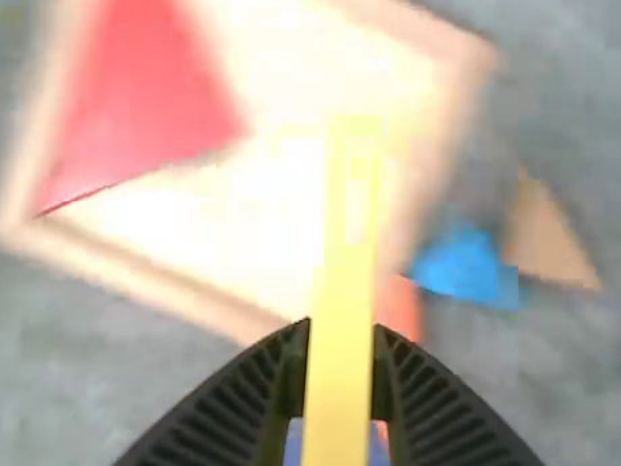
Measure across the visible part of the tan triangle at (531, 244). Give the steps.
Physical size ≈ 2.6 cm
Endpoints: (505, 260), (569, 222)
Apparent size = √((569 − 505)² + (260 − 222)²) = 74 px
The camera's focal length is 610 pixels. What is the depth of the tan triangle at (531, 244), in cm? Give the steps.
Depth = focal length × physical size ÷ apparent size = 610 × 2.6 ÷ 74 = 21.4 cm
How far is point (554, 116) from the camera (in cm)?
20.5
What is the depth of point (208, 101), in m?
0.191
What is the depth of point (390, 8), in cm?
18.8
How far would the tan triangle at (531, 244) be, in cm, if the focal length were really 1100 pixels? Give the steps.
Depth = focal length × physical size ÷ apparent size = 1100 × 2.6 ÷ 74 = 38.6 cm
